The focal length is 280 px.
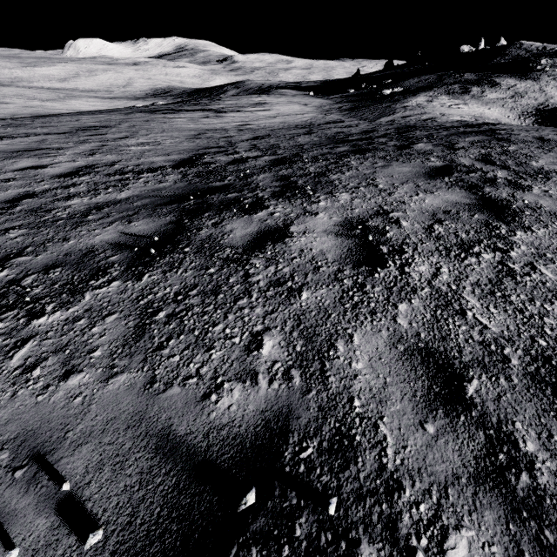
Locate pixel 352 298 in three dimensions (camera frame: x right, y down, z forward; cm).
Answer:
(58, 15, 216)

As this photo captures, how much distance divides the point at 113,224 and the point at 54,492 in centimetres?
293

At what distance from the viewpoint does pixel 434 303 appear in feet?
6.90

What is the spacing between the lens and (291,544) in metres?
1.05

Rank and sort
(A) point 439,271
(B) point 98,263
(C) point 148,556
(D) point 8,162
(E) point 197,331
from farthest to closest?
(D) point 8,162
(B) point 98,263
(A) point 439,271
(E) point 197,331
(C) point 148,556

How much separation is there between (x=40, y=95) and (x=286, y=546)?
8029 cm

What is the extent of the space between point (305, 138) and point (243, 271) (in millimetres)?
8177

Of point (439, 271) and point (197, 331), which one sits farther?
point (439, 271)

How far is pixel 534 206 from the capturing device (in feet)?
12.0

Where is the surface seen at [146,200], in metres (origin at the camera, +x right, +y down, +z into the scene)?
(-1.98, -1.17, 4.19)

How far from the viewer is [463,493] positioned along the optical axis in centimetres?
117

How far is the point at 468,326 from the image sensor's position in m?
1.91

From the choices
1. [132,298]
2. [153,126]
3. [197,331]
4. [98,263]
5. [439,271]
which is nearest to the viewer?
[197,331]

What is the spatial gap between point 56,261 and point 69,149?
20.2 ft

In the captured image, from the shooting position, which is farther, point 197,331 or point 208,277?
point 208,277

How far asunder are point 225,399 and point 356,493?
2.47 feet

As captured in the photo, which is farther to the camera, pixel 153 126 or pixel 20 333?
pixel 153 126

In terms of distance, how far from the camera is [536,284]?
231 centimetres

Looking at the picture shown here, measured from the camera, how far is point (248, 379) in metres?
1.62

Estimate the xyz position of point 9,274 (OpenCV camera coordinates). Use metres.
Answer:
(-2.53, -0.04, 2.61)

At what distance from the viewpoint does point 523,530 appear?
3.51 feet

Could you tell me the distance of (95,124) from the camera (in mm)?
10633

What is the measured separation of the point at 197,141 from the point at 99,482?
934 cm
